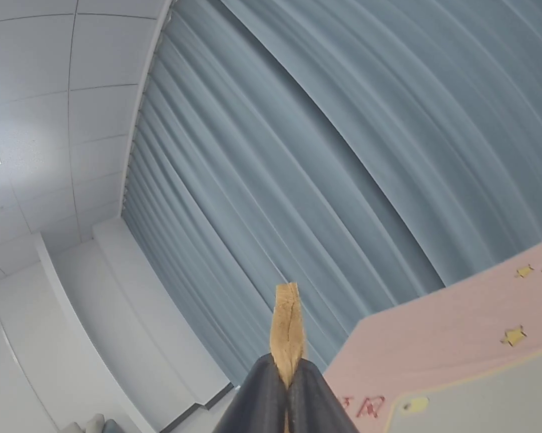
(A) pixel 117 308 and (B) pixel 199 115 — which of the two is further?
(A) pixel 117 308

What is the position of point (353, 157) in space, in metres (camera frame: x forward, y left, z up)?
(1.053, -0.346, 0.251)

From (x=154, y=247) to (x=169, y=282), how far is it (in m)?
0.465

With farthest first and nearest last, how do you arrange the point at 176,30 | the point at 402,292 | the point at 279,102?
the point at 176,30, the point at 279,102, the point at 402,292

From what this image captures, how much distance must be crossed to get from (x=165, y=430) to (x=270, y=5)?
421.3 cm

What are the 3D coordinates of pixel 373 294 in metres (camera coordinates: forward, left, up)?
(1.208, -0.514, -0.392)

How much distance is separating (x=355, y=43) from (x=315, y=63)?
0.646 ft

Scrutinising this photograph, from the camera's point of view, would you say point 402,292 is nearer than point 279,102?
Yes

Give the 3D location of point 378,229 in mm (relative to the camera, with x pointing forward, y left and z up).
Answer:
(1053, -461, -53)

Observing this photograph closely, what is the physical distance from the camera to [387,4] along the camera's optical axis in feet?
2.454

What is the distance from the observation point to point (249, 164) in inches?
58.12

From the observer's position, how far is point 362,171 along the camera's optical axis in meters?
1.043

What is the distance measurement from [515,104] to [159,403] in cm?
408.9

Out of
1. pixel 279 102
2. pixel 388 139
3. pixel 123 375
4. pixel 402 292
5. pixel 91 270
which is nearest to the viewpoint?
pixel 388 139

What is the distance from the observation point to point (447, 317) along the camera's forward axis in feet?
1.326

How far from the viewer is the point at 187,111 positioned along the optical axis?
169.1cm

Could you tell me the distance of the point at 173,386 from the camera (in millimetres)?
2828

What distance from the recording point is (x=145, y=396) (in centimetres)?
265.4

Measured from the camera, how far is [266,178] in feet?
4.642

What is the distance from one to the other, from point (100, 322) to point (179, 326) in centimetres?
103.8

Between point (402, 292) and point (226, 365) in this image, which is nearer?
point (402, 292)

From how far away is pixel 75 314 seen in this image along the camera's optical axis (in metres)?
2.311

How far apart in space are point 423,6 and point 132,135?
2.553 m
